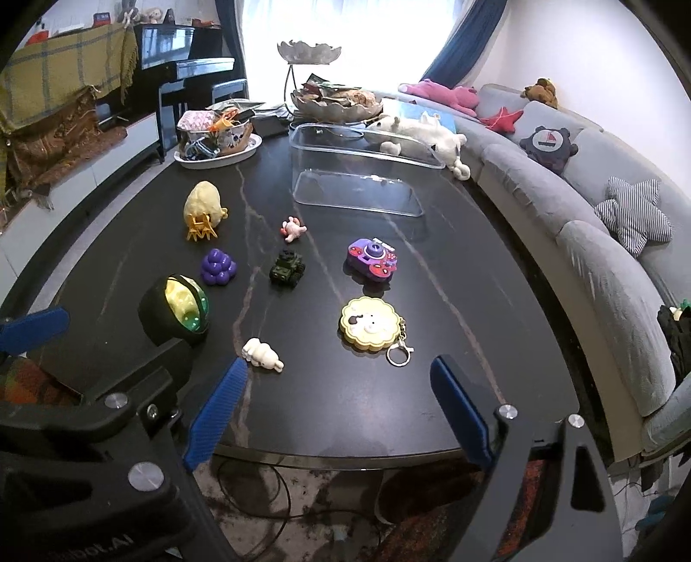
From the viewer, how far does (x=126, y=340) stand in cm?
19.9

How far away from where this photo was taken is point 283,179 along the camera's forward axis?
0.446 metres

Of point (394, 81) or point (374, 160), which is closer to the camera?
point (374, 160)

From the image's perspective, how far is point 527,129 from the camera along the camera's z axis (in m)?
1.304

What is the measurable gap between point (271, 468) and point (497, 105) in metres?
2.772

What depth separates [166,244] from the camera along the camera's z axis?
30.0 centimetres

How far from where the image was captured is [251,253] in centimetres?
30.4

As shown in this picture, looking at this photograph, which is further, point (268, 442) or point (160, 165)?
point (160, 165)

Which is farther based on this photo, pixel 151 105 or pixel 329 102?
pixel 151 105

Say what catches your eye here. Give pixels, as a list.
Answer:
- clear empty box (355, 174)

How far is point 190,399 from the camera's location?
7.3 cm

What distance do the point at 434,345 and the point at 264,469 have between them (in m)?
0.458

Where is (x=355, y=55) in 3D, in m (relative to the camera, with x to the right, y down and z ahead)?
(0.178, -2.285, 1.965)

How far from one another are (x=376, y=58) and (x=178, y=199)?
108.11 inches

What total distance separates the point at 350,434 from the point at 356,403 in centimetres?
2.7

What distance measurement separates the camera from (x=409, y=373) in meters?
0.220

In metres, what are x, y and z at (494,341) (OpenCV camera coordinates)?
(0.174, 0.067, 0.253)

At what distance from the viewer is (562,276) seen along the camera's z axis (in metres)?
0.696
